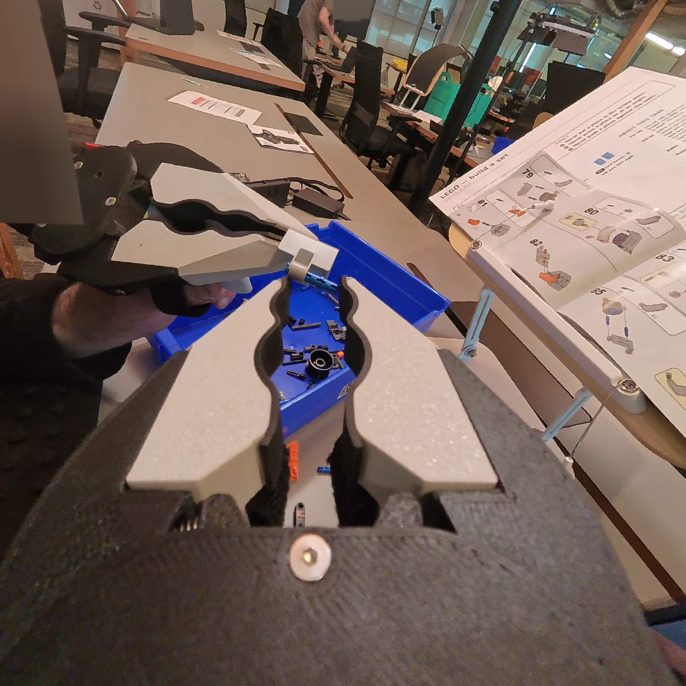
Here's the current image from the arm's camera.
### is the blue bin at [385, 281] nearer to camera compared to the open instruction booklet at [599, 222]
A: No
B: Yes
A

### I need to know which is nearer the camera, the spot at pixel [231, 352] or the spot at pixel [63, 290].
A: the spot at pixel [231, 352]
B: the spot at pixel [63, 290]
A

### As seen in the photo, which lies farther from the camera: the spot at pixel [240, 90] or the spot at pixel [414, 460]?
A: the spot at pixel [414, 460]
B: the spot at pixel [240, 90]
B

